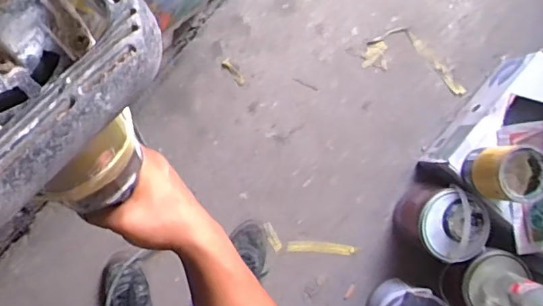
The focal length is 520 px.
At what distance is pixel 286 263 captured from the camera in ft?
4.164

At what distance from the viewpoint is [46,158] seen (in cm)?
18.2

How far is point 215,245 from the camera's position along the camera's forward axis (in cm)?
46.1

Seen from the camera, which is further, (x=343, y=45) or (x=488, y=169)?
(x=343, y=45)

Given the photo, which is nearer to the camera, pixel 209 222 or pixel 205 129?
pixel 209 222

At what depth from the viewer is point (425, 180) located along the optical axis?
4.141ft

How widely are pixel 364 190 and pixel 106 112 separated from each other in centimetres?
114.3

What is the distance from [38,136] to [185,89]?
3.442 feet

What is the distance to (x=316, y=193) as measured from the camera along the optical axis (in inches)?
50.12

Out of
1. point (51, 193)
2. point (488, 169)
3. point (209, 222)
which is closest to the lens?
point (51, 193)

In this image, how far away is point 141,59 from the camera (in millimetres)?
194

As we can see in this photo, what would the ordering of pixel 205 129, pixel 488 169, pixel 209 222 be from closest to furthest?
1. pixel 209 222
2. pixel 488 169
3. pixel 205 129

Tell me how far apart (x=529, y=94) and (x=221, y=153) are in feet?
2.677

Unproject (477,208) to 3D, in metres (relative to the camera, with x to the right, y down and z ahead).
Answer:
(0.463, 0.125, 1.161)

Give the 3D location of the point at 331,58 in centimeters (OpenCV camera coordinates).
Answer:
(14.8, -23.1, 127.0)

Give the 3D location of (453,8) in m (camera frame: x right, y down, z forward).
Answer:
(0.471, -0.373, 1.333)

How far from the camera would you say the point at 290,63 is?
1.239 meters

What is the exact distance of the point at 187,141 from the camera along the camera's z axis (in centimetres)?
121.4

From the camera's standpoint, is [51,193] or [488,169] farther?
[488,169]

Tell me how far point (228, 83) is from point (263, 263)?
44.3 centimetres

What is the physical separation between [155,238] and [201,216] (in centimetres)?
4.7

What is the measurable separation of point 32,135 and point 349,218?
3.797 feet

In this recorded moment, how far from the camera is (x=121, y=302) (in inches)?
45.63
